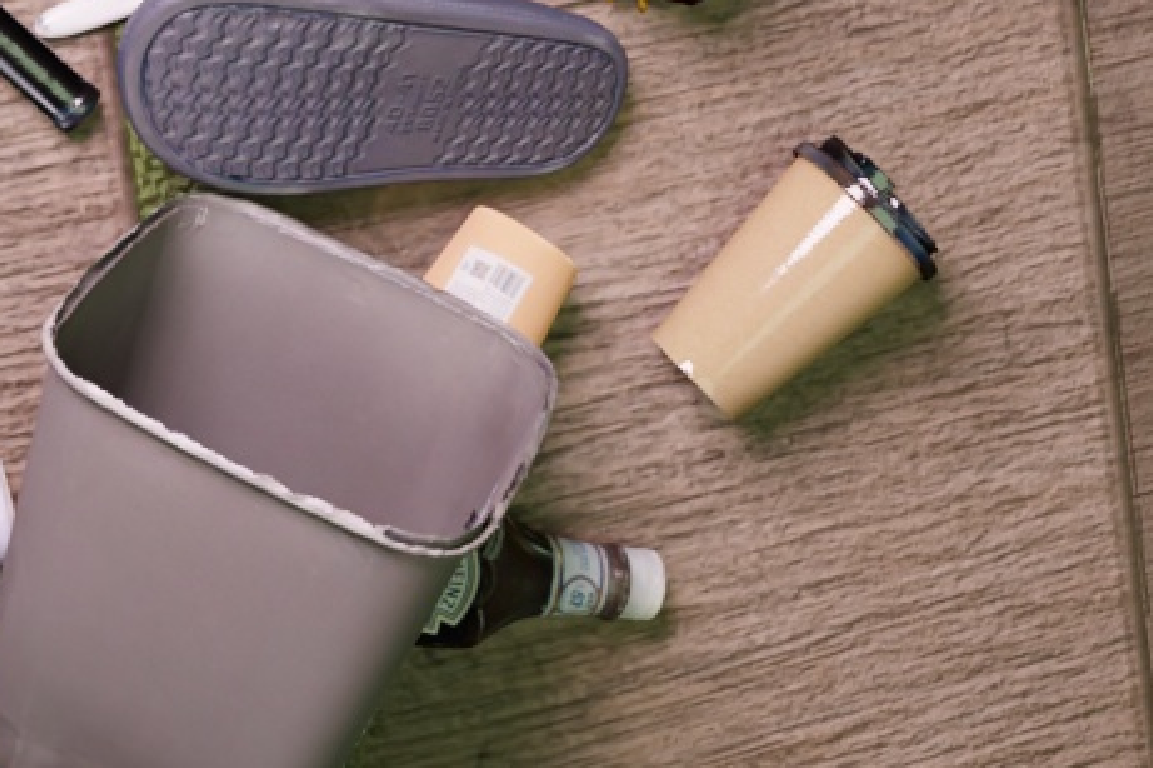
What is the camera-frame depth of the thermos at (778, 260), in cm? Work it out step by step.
Edge pixels: (662, 353), (893, 185)
Real span across the view ≈ 14.2 cm
Apparent span = √((893 − 662)² + (353 − 185)²) = 286 px
Focal length ≈ 2290 px
Distance from the camera = focal length × real span ÷ apparent span = 2290 × 14.2 ÷ 286 = 113.7 cm
